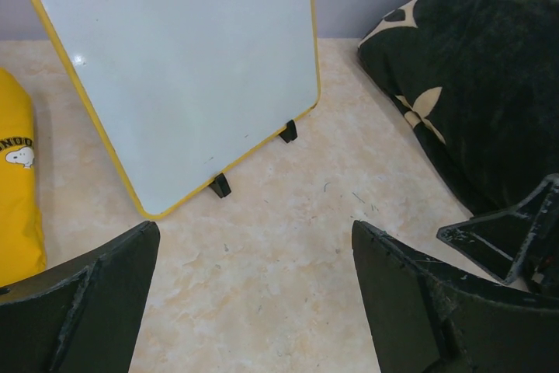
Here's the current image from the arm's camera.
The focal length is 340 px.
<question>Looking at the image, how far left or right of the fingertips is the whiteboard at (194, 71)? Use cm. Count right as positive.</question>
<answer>-6.6</answer>
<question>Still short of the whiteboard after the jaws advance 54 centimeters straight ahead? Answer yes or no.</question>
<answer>No</answer>
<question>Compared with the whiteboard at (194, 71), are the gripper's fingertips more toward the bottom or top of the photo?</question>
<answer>Bottom</answer>
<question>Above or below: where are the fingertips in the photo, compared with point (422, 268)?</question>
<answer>Above</answer>
